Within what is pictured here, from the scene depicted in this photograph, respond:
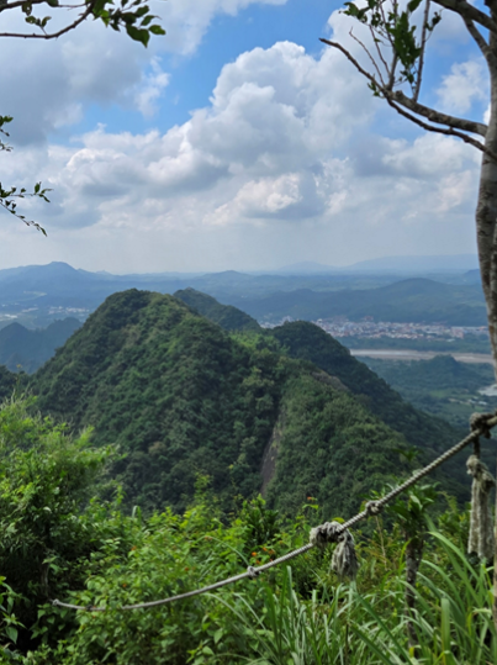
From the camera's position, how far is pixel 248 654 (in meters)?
4.03

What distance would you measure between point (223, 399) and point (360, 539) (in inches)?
844

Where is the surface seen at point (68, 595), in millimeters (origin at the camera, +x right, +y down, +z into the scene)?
(-1647, 2326, 5924)

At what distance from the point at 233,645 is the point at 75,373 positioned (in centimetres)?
2672

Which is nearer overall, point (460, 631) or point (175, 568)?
point (460, 631)

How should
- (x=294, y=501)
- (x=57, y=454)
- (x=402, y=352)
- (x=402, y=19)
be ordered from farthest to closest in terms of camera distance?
(x=402, y=352) > (x=294, y=501) > (x=57, y=454) > (x=402, y=19)

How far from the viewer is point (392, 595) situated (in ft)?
12.2

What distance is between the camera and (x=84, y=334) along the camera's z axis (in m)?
32.2

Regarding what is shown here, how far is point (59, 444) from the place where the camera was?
8.20m

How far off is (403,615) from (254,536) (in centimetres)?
252

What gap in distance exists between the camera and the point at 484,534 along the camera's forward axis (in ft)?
9.18

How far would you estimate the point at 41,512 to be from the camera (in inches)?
245

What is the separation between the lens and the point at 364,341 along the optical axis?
6522 centimetres

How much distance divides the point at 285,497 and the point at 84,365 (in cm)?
1414

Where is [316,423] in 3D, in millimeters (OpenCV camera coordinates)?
(2239, 3068, 23561)

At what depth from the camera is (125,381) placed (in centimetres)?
2870

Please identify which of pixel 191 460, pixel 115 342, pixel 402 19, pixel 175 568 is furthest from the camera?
pixel 115 342

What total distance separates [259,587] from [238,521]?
165 cm

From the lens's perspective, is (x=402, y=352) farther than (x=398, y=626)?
Yes

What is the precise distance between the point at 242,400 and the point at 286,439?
13.4ft

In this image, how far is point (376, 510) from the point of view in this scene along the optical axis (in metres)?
3.03

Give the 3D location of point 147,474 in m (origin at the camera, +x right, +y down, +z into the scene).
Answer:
(-3.54, 4.72, 22.20)

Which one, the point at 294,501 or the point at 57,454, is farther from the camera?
the point at 294,501
